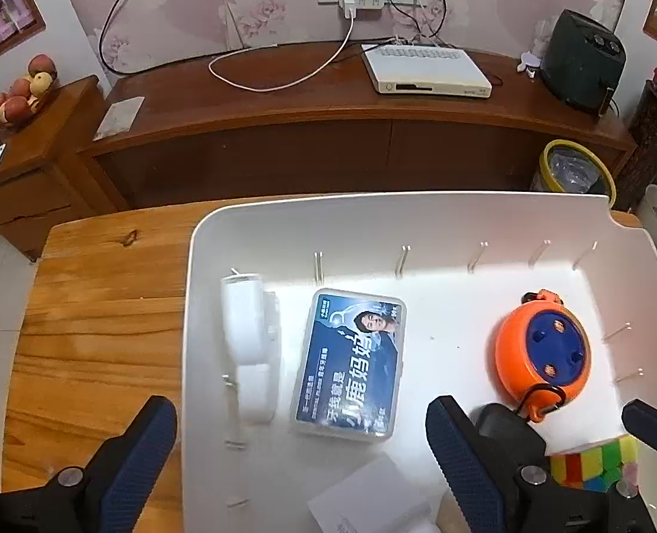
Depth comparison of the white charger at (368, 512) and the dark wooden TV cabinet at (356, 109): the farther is the dark wooden TV cabinet.
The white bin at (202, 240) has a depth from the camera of 0.19 metres.
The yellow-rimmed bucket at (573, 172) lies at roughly 0.85 metres from the camera.
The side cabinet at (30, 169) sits 0.68 metres from the camera.
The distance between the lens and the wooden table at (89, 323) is 0.25 metres.
